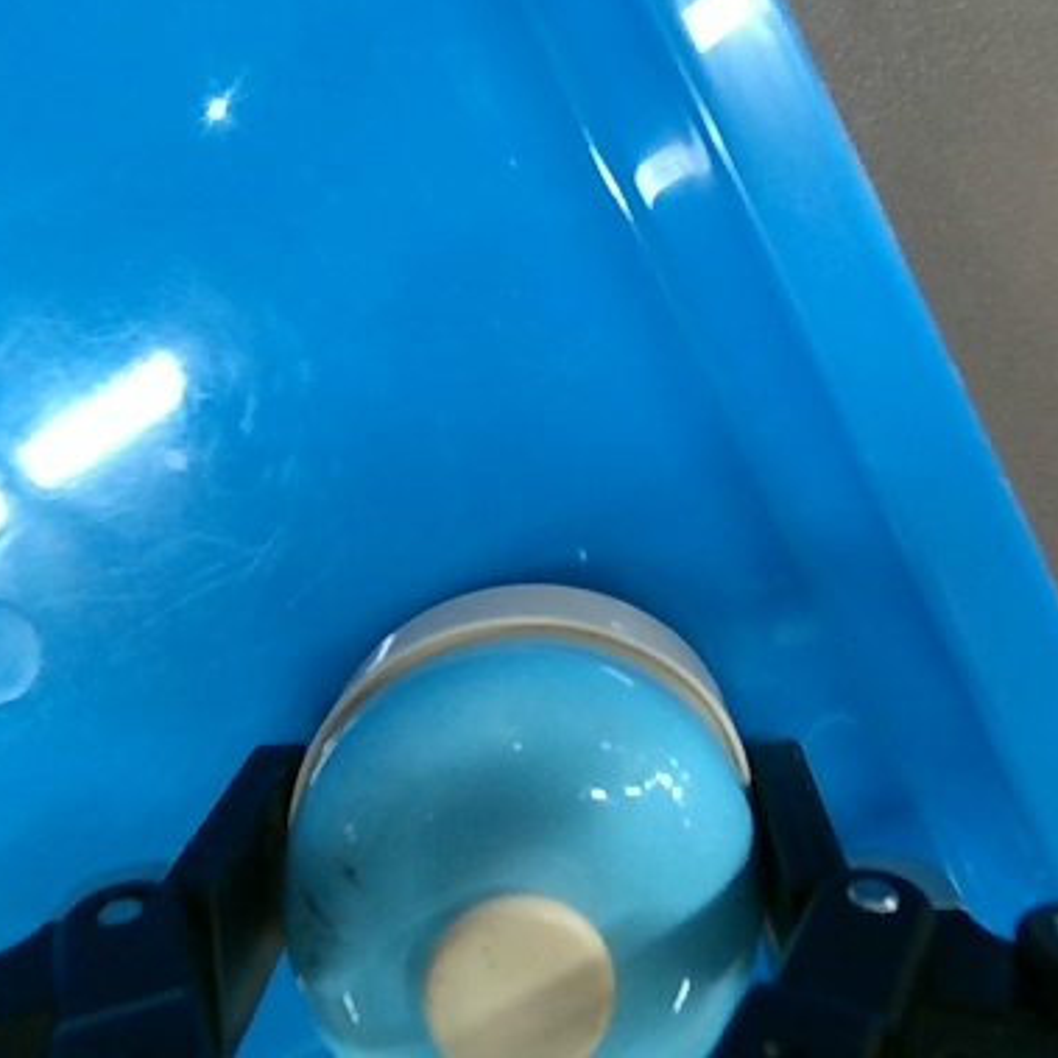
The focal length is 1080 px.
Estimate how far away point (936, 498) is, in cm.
12.6
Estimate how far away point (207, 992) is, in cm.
11.2
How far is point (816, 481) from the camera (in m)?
0.144
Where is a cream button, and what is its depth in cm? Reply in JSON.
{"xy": [520, 984], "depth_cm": 11.6}
